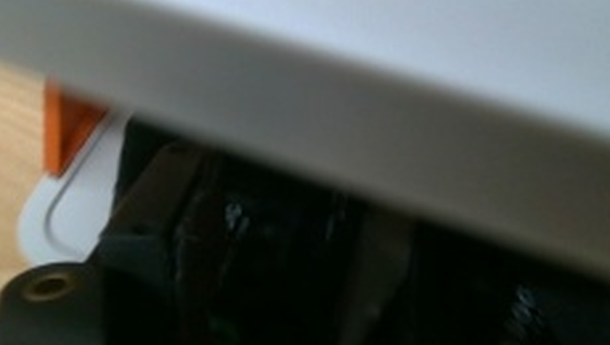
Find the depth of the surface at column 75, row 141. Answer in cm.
20.9
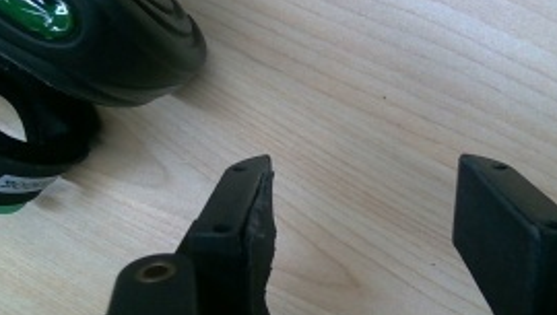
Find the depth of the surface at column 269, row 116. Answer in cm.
16.6
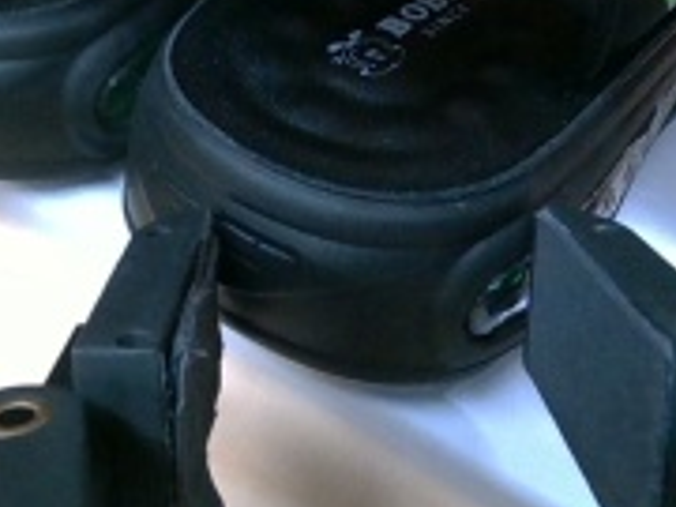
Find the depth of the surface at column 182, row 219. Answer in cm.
9.1
